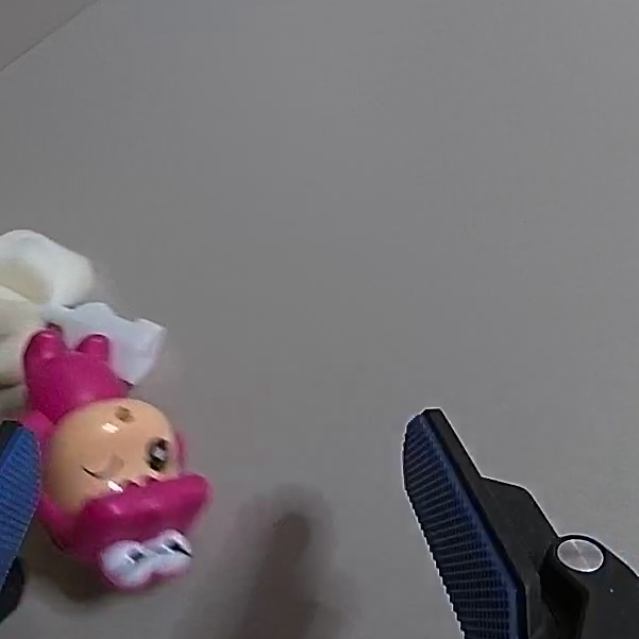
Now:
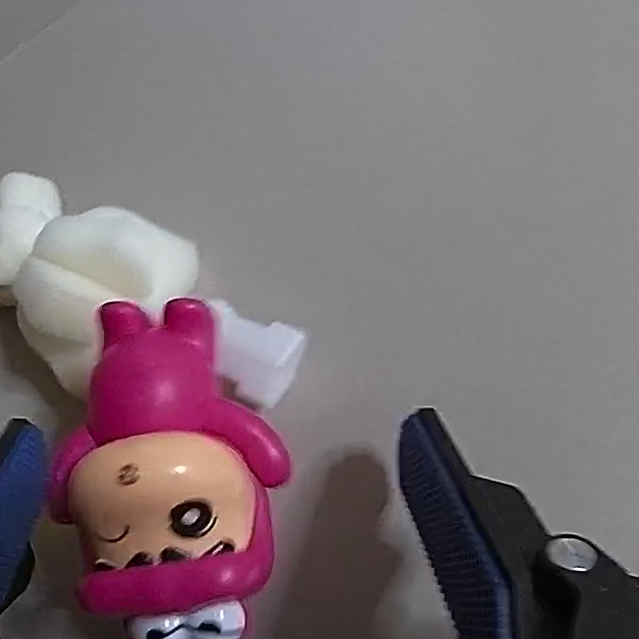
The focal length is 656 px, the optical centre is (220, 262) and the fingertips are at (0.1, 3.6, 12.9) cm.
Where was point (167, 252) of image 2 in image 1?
[66, 265]
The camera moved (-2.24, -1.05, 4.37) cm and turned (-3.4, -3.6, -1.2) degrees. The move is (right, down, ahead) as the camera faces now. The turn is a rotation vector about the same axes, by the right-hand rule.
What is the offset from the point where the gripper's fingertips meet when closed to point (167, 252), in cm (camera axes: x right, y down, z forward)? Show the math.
In image 1: (66, 265)
Lens distortion: small
Without the rotation = (66, 265) rotated by (3.4, 3.6, 1.2) degrees = (109, 223)
Shift in x = 109 − 167 = -58 px
Pixels from centre = 109 − 220 = -111 px
Depth = (focal length × move right − pixels from centre × move ahead) / shift = (656 × (-2.24) − (-111) × 4.37) / (-58) = (-1469.44 − (-485.07)) / (-58) = -984.37 / (-58) = 17.0 cm
Right of the camera = (x − centre x) × depth / focal length = (167 − 220) × 17.0 / 656 = -1.4 cm
Down from the camera = (y − centre y) × depth / focal length = (252 − 262) × 17.0 / 656 = -0.3 cm
Offset = (right, down, depth) − fingertips = (-1.4, -0.3, 17.0) − (0.1, 3.6, 12.9) = (-1.5, -3.9, 4.1) cm
Would the fingertips close on that exact spot? no
